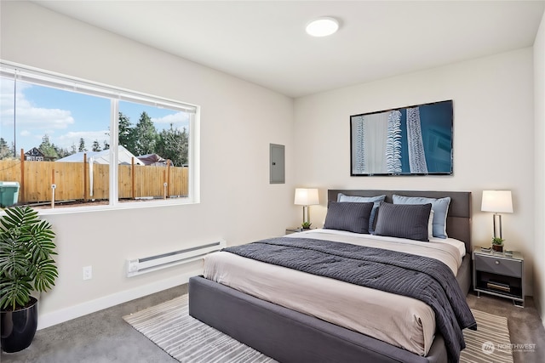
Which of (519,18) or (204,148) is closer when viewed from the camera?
(519,18)

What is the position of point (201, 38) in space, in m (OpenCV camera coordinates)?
(-0.70, -1.40, 2.97)

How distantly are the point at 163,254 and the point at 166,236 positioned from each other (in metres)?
0.19

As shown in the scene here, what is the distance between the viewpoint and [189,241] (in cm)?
356

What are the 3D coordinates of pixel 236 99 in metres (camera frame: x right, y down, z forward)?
(-0.49, -1.12, 4.11)

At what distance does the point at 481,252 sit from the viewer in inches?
121

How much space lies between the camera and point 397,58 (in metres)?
3.42

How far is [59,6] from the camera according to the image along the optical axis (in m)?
2.45

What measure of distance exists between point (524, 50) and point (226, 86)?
131 inches

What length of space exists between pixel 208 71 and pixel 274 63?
2.75 ft

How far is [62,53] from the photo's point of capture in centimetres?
259

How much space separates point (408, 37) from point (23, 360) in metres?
4.05

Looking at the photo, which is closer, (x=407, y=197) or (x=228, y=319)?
(x=228, y=319)

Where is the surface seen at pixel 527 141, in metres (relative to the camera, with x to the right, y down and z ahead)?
(2.63, -0.41, 3.12)

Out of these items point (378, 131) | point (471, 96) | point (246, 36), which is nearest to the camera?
point (246, 36)

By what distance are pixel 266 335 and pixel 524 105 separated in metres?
3.40

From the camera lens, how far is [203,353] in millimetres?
2100

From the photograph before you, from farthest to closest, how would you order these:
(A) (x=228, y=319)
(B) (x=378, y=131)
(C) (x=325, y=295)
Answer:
(B) (x=378, y=131), (A) (x=228, y=319), (C) (x=325, y=295)

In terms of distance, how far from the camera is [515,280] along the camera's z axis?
296 centimetres

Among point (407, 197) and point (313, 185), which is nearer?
point (407, 197)

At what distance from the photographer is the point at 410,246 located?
2.89m

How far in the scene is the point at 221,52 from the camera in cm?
328

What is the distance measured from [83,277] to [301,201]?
2854mm
